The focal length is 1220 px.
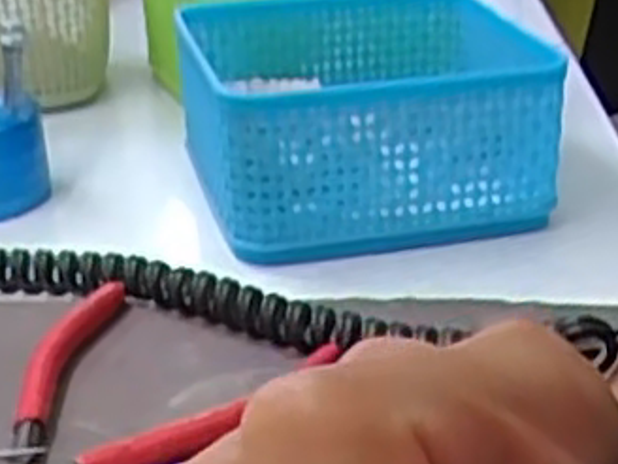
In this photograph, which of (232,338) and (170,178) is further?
(170,178)

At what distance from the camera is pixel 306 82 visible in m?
0.536

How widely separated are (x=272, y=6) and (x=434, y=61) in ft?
0.251

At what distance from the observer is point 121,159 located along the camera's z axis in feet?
1.847

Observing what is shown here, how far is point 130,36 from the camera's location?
80.3 centimetres

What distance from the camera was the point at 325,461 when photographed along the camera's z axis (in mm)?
125

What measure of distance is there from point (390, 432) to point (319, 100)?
30.1 cm

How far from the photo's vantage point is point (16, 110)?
49.5cm

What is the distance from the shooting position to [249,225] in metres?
0.435

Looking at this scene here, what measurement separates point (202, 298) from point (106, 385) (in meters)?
0.053

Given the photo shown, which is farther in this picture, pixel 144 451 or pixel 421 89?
pixel 421 89

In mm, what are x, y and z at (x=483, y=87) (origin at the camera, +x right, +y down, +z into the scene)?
(62, -51, 434)

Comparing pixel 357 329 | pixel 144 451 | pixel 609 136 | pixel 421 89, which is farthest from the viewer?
pixel 609 136

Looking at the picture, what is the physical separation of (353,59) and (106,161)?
4.72 inches

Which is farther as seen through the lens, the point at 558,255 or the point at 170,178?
the point at 170,178

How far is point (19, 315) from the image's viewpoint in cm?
40.6

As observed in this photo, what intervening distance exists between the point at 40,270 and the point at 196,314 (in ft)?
0.201

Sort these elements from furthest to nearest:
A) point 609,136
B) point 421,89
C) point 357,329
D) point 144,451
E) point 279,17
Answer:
point 279,17 > point 609,136 > point 421,89 > point 357,329 > point 144,451

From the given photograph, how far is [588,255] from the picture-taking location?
0.474 metres

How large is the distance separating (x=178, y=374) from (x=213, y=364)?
1.2cm

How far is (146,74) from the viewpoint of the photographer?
0.666 metres

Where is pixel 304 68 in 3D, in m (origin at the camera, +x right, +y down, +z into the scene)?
(-0.002, -0.072, 0.543)

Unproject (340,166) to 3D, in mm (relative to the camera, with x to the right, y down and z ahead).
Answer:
(11, -23, 431)
